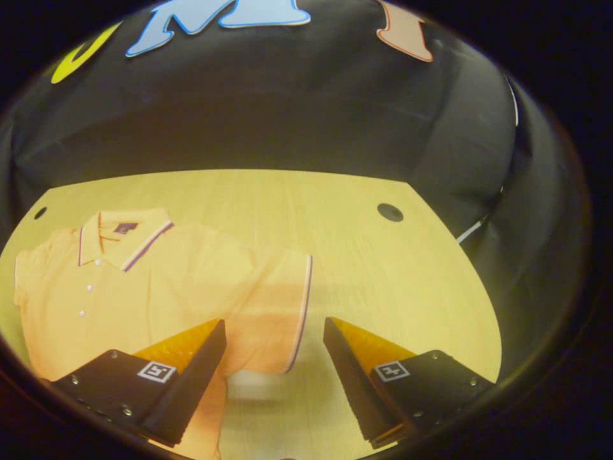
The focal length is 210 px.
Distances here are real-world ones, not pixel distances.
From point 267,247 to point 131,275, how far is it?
0.18 metres

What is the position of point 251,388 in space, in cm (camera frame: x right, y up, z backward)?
(-3.9, -15.2, -11.8)

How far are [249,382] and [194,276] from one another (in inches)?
5.73

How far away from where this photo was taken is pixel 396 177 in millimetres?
508

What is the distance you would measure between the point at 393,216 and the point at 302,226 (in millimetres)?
186

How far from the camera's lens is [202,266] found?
219mm

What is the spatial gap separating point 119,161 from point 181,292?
46.4 cm

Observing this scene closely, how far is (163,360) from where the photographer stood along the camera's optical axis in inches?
2.48

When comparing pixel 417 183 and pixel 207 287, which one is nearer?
pixel 207 287

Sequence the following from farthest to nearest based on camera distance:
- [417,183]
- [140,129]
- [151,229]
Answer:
[417,183] → [140,129] → [151,229]

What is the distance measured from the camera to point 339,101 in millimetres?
337

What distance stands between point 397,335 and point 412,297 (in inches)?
2.49

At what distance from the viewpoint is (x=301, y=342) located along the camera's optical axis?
0.17 m

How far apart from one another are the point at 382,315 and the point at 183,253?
0.26 metres

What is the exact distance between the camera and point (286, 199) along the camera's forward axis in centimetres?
36.9

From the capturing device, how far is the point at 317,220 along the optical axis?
32.8 cm

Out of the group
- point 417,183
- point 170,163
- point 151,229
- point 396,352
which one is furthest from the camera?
point 417,183

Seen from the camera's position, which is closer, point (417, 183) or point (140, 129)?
point (140, 129)

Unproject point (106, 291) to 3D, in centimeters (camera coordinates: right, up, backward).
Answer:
(-23.4, -8.3, -14.3)

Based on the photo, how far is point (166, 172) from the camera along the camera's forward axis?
40.1 cm

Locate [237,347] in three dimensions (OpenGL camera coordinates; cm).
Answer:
(-5.9, -12.3, -15.0)

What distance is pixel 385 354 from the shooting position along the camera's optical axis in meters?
0.09

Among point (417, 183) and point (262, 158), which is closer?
point (262, 158)
